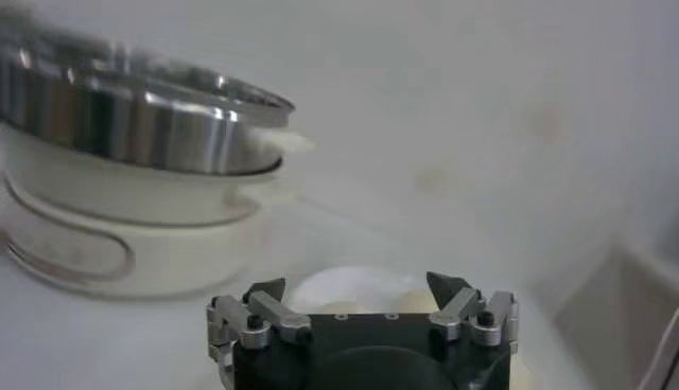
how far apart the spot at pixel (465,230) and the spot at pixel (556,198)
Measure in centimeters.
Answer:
about 16.7 cm
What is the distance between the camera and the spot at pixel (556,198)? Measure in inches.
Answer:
about 24.5 in
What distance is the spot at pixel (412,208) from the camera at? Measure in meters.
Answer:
about 0.696 m
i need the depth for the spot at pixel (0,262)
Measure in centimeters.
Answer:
about 28.0 cm
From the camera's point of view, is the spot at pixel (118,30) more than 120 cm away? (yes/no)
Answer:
no
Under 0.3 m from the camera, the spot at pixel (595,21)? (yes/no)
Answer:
no
